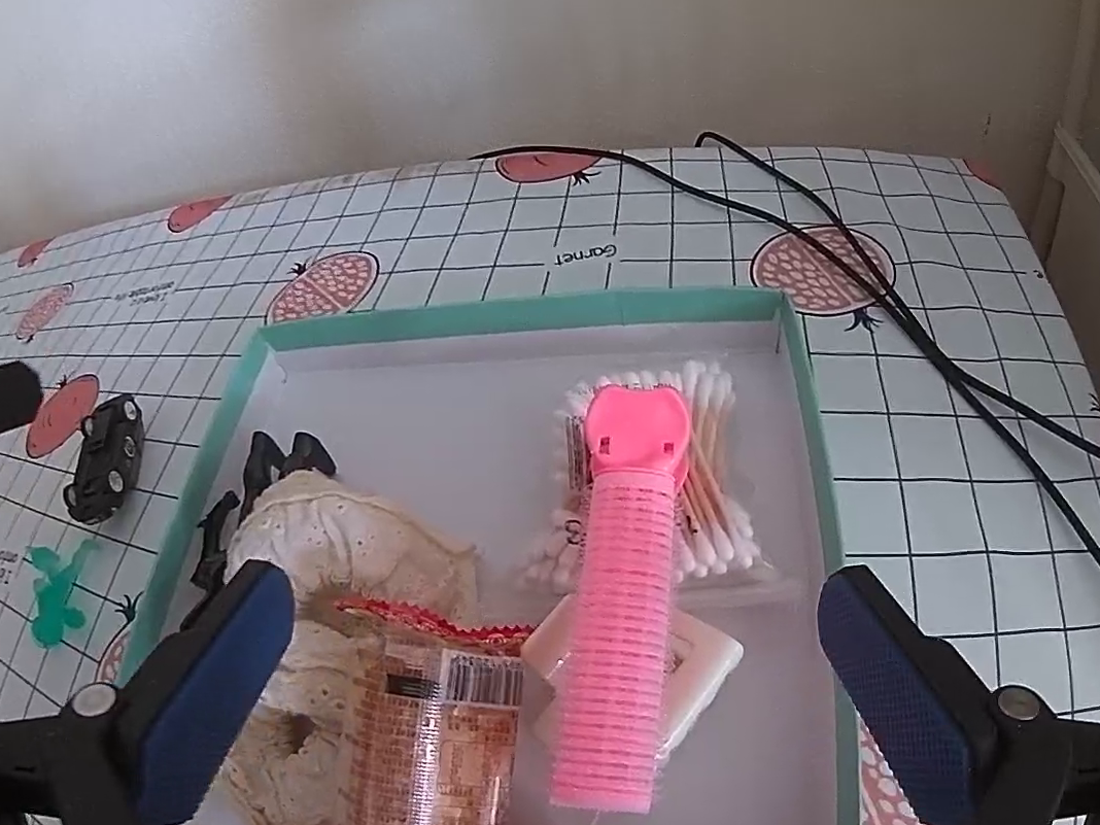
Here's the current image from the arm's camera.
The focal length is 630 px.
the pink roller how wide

0.8 inches

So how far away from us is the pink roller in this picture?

6.2 inches

